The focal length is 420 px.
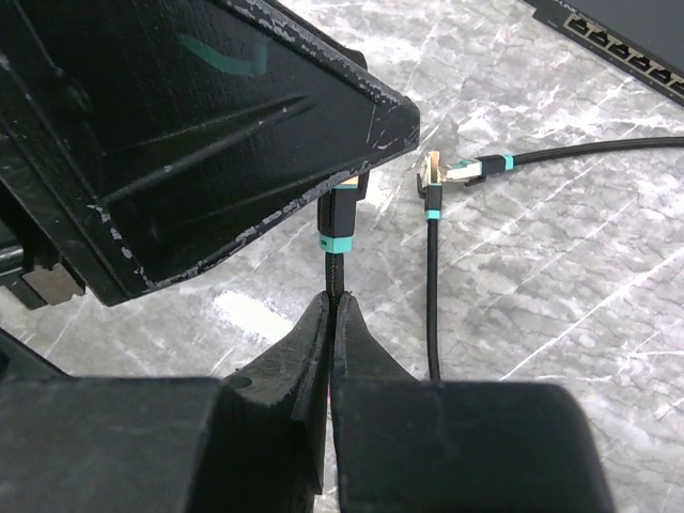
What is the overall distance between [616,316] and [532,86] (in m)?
0.16

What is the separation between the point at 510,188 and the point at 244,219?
0.21 metres

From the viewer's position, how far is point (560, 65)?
27.1 cm

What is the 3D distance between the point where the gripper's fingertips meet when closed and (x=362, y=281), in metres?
0.12

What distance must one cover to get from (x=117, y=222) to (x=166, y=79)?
0.092 ft

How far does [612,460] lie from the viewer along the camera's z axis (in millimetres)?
257

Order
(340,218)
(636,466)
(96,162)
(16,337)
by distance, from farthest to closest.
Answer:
(16,337) > (636,466) > (340,218) > (96,162)

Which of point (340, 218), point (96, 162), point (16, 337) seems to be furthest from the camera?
point (16, 337)

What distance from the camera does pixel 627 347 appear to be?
0.26 m

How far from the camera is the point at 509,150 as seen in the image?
0.27 m

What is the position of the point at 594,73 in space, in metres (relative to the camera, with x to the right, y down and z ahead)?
(0.158, -0.117, 0.269)

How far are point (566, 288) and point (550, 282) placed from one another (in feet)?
0.03

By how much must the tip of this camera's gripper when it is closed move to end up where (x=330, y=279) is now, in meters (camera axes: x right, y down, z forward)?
(-0.001, -0.010, -0.010)

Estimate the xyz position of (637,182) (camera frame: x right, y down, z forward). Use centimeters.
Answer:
(18.2, -4.5, 26.4)

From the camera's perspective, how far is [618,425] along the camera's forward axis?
25.8 centimetres

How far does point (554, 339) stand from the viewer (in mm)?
263

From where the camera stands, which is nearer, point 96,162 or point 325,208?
point 96,162

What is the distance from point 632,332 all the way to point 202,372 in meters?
0.28

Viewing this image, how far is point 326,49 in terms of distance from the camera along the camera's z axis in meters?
0.09

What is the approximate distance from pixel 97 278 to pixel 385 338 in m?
0.21

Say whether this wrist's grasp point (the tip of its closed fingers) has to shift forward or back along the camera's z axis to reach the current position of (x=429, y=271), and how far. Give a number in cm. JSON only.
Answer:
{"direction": "forward", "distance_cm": 11.7}

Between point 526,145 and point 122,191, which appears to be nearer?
point 122,191

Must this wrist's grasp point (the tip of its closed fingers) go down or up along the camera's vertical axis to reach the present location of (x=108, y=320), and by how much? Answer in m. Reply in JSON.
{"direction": "down", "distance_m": 0.027}

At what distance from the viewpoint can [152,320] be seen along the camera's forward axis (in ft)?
0.93

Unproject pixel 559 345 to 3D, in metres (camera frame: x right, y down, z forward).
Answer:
(0.132, 0.058, 0.263)

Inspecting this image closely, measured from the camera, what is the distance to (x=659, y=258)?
0.26 metres
